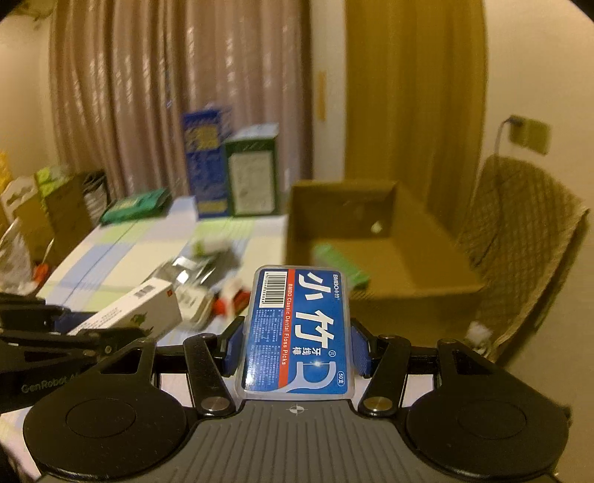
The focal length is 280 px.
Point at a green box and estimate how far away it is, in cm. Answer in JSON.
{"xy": [250, 151], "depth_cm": 59.5}
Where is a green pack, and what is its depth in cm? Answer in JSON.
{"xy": [151, 203], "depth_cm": 69.9}
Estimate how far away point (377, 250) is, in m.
0.55
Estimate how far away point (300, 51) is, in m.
1.21
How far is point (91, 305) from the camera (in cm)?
41.5
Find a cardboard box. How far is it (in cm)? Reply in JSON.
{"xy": [421, 295], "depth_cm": 23.8}
